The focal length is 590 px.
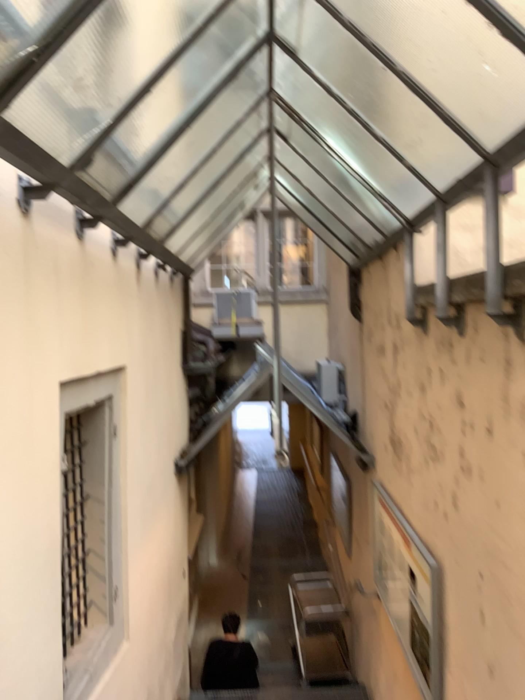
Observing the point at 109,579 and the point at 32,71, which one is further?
the point at 109,579

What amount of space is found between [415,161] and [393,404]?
1997 mm

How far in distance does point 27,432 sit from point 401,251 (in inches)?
93.6

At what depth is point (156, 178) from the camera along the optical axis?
9.58 ft

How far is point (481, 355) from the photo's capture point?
2.47m

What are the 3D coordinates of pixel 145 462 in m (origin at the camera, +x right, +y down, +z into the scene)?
(-0.85, 0.81, 4.18)

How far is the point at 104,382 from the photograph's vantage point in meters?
3.44

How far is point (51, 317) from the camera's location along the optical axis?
238cm

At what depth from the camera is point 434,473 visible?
3.18 m

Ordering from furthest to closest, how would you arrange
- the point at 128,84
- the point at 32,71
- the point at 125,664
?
the point at 125,664
the point at 128,84
the point at 32,71

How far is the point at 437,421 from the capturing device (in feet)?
10.2

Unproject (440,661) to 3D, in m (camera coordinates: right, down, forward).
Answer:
(0.93, 1.66, 3.09)

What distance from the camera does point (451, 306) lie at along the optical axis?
9.01ft

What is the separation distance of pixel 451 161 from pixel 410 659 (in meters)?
2.97

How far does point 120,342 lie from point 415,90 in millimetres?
2153

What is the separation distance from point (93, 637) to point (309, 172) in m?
3.18

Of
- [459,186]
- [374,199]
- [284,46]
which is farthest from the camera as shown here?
[374,199]

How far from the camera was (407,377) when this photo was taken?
12.3 feet

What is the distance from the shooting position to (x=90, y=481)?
3.47 m

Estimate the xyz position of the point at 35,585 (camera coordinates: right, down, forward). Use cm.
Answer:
(-86, 89, 220)

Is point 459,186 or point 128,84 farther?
point 459,186

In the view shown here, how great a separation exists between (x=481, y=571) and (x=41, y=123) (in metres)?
2.44

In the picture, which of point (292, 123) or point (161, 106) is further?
point (292, 123)
